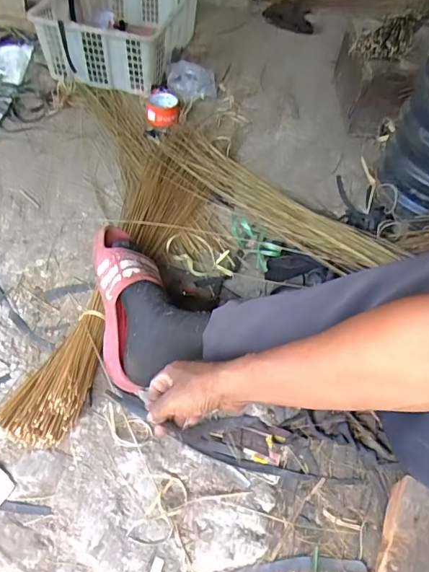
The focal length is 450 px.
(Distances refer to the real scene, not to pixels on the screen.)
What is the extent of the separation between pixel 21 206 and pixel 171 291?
355mm

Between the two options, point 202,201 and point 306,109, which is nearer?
point 202,201

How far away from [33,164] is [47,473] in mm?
645

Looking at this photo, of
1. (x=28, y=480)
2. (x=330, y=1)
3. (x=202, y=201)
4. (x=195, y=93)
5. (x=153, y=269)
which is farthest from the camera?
(x=330, y=1)

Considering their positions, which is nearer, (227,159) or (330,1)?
(227,159)

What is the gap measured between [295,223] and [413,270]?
385mm

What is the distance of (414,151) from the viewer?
800mm

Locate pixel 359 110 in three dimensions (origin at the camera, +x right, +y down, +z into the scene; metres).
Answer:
(0.337, -0.407, 1.060)

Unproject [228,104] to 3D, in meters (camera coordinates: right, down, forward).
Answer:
(0.034, -0.438, 1.095)

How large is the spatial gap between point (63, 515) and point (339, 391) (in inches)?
15.12

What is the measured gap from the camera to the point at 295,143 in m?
1.079

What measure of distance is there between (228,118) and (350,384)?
0.841 metres

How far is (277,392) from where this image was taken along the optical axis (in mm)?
440

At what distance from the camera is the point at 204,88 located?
110.7 centimetres

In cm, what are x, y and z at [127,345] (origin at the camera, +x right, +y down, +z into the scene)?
(-12.3, 8.4, 62.9)

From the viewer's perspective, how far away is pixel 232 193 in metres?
0.912

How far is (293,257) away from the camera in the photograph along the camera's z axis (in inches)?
32.35

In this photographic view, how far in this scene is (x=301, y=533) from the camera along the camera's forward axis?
1.852 feet

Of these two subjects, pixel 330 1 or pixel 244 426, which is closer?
pixel 244 426

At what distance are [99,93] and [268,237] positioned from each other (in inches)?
23.19

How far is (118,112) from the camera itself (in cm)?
105.3

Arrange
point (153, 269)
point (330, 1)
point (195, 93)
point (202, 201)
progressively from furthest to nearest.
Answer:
point (330, 1) → point (195, 93) → point (202, 201) → point (153, 269)

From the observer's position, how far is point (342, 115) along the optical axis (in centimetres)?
111.7
